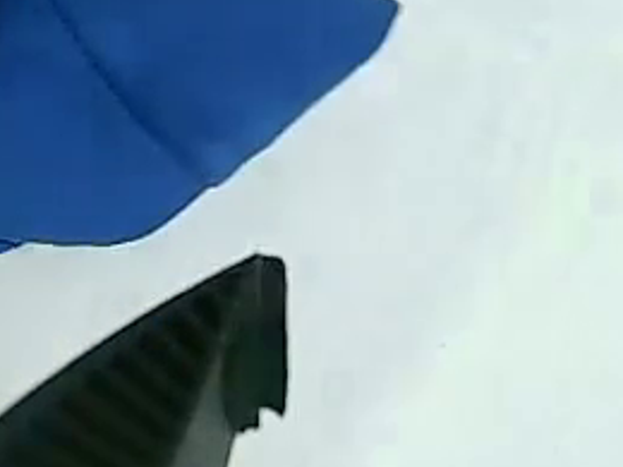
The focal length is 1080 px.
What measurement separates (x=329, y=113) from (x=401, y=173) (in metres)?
0.03

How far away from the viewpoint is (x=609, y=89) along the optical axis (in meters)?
0.30

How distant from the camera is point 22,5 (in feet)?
0.75

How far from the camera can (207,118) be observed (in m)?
0.25

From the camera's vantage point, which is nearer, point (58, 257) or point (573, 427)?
point (58, 257)

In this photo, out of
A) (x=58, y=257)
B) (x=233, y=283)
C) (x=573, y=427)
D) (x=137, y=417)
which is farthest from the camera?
(x=573, y=427)

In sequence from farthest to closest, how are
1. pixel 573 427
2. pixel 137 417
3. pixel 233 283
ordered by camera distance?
pixel 573 427 > pixel 233 283 > pixel 137 417

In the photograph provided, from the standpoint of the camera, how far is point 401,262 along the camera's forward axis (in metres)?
0.29

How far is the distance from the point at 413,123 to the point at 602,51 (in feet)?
0.20

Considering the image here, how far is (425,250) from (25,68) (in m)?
0.12

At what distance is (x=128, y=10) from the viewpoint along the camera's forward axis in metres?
0.24

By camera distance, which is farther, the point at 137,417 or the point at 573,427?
the point at 573,427

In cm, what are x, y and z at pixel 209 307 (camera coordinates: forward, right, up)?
(12.5, -1.2, -0.8)

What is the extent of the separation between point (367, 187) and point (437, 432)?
2.70 inches

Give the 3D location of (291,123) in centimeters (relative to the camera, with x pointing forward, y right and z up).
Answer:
(27.0, -0.5, 2.8)

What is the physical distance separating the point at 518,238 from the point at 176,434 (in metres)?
0.21

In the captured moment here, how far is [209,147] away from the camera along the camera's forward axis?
0.25m

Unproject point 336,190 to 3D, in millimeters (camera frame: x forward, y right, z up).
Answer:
(281, 7, 11)

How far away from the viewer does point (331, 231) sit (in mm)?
281

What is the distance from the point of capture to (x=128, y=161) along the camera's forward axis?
24.7cm

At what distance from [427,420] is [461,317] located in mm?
29

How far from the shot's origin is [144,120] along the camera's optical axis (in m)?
0.24
